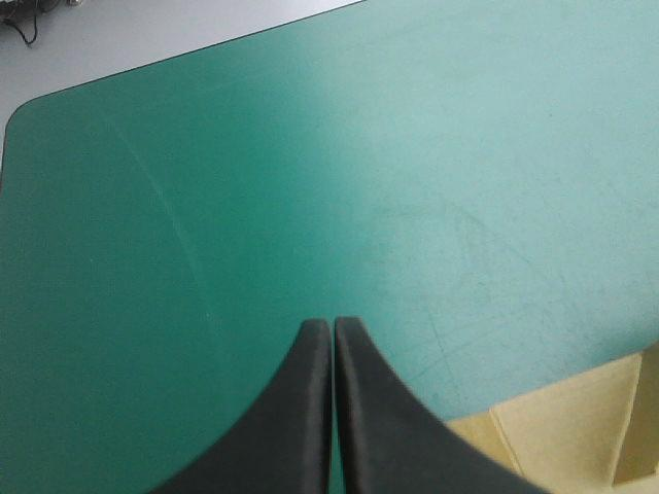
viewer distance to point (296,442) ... 2.7 in
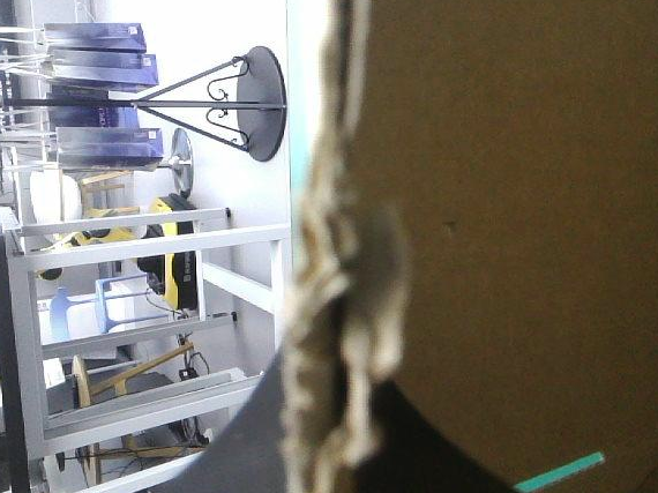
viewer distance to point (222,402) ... 96.6 in
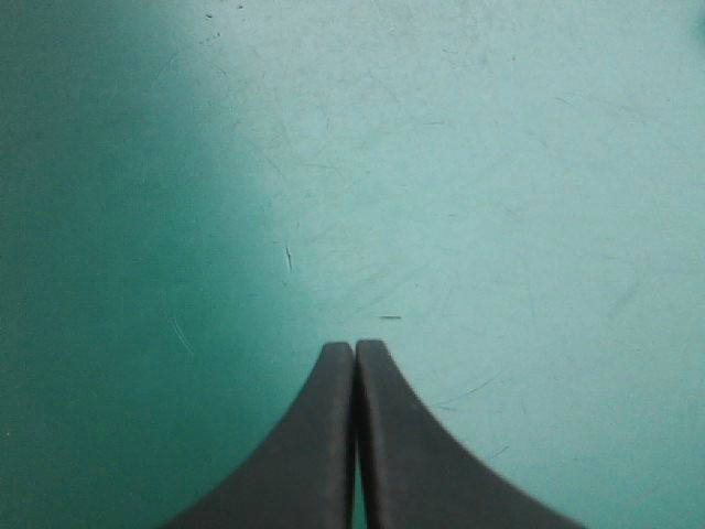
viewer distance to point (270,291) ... 8.7 in
